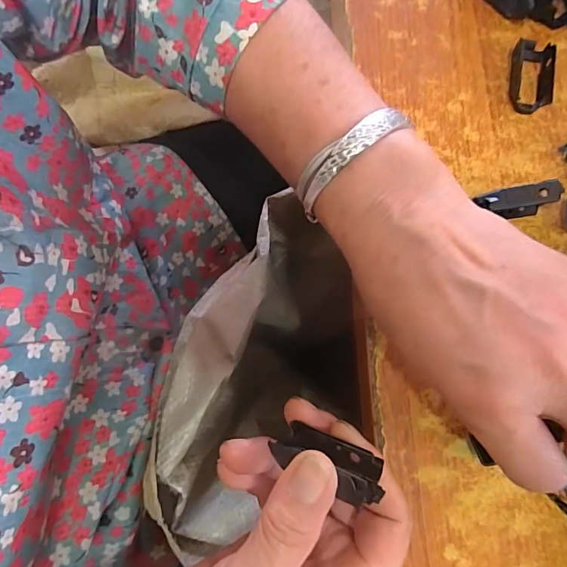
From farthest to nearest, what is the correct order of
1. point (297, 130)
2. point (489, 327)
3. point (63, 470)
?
point (63, 470)
point (297, 130)
point (489, 327)

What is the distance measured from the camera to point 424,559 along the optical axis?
218 mm

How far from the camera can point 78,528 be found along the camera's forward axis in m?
0.26

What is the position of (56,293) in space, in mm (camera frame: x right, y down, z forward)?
(-125, 5, 232)

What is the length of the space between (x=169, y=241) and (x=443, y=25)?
27.3 cm

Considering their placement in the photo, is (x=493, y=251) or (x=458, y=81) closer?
(x=493, y=251)

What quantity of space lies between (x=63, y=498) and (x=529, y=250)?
0.29m

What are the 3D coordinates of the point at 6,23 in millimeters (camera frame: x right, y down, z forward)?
(-125, -117, 190)

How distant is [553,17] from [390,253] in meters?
0.24

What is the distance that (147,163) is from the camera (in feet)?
1.29

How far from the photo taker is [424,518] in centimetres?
22.2

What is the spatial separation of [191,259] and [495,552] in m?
0.31

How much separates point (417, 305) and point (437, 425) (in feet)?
0.31

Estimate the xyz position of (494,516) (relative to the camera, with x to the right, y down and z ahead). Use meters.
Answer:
(0.110, 0.121, 0.225)

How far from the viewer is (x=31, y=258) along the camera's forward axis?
21.2 centimetres

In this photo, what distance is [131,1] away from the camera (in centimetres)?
20.6

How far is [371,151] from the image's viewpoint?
0.18 metres

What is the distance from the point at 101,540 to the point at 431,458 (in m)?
0.26

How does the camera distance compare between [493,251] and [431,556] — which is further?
[431,556]

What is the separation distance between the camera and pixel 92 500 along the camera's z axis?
269 mm

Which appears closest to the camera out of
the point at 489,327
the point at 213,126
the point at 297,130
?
the point at 489,327

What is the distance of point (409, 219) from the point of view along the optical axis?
176mm

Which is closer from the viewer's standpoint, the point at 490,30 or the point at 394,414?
the point at 394,414
